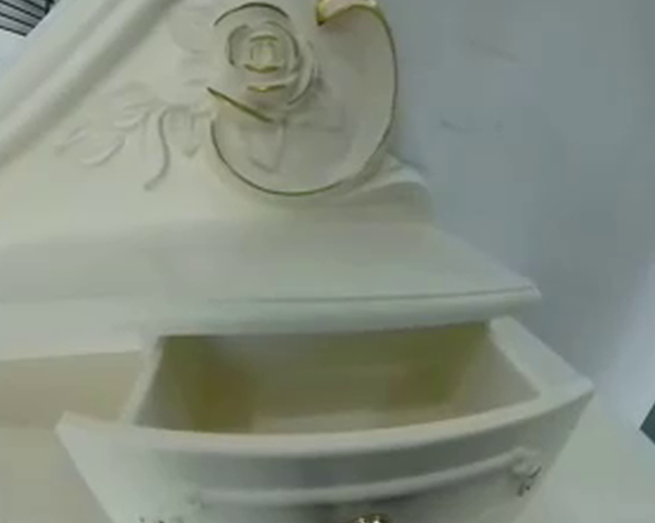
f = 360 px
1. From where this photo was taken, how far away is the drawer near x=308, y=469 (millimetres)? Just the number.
90
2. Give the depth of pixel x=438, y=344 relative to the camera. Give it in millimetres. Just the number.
160
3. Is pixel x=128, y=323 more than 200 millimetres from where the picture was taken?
No
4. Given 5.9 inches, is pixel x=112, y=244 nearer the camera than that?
No
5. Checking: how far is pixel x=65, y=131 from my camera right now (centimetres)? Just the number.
21.0
